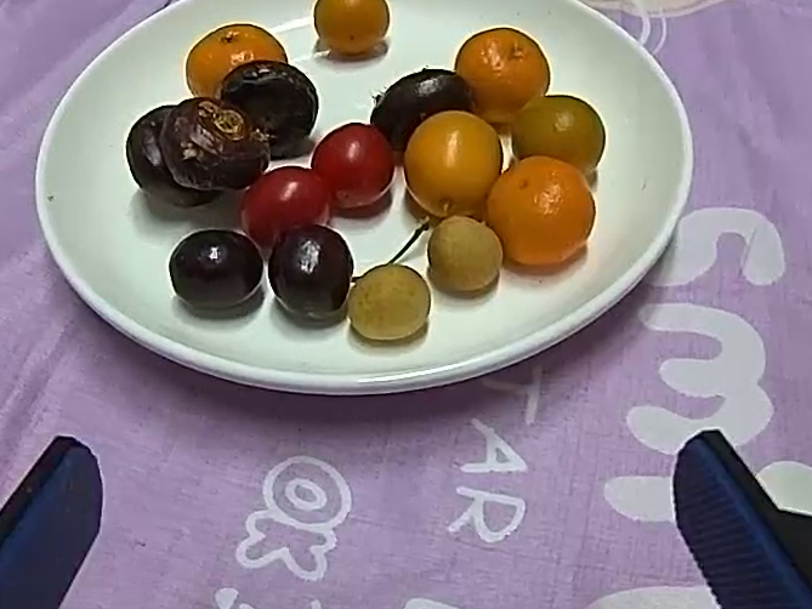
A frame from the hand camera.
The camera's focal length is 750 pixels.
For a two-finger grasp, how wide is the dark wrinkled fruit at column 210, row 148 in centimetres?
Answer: 4.0 centimeters
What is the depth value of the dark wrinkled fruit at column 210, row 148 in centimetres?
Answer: 25.4 centimeters
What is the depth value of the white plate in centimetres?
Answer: 26.9 centimeters
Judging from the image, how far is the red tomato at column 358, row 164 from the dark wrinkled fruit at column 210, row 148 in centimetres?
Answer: 5.3 centimeters
